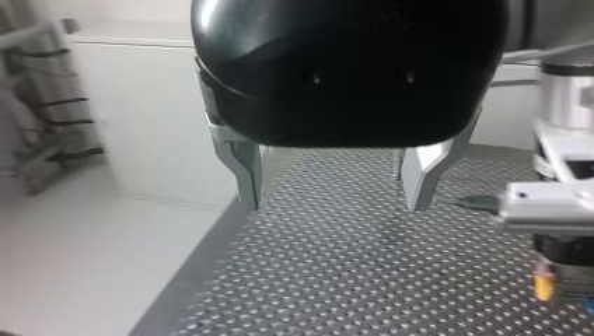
### How far does the spot at (191, 140) lie from the point of view of this shot? Answer in a sentence.
The spot at (191, 140) sits about 65.6 inches away.

### Please report the distance between the lens and the spot at (338, 214). Tell me briefly.
25.8 inches from the camera.

### Could you tell me how far apart the spot at (338, 214) and the spot at (366, 175) really are? Tell me briefly.
Somewhere around 5.0 inches.

### distance from camera to the spot at (366, 175)? Answer in a sentence.
It's 29.6 inches away.

### Distance from camera to the spot at (90, 184): does it exceed 52 inches?
yes

### What's farther from the viewpoint: the spot at (516, 108) or the spot at (460, 189)? Answer in a sentence.
The spot at (516, 108) is further away.

